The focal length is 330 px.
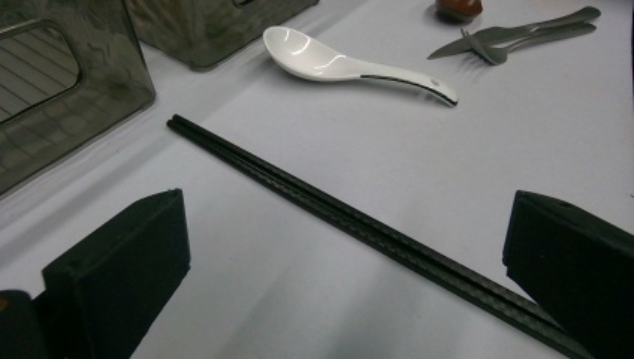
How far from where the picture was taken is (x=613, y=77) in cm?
26.5

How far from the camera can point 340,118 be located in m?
0.20

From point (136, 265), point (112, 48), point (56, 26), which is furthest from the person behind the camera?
point (112, 48)

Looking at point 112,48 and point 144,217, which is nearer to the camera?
point 144,217

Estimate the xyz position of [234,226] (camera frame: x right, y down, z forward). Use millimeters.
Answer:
(-39, 22, 151)

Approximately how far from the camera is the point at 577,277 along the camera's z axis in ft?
0.22

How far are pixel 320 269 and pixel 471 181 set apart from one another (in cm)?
10.2

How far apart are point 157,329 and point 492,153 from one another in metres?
0.20

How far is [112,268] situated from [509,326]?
0.15 meters

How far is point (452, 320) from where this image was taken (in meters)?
0.14

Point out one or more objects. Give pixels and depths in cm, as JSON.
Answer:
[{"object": "white spoon", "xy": [329, 63], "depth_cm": 21.7}]

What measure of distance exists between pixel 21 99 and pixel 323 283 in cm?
14.8

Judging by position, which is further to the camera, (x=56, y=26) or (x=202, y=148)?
(x=202, y=148)

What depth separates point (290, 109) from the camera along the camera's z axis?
202 millimetres

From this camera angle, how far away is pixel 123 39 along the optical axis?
0.519 ft

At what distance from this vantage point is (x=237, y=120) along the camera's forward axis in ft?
0.63

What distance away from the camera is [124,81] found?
0.558 ft

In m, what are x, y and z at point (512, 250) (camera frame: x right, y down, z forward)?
(0.050, 0.018, 0.083)
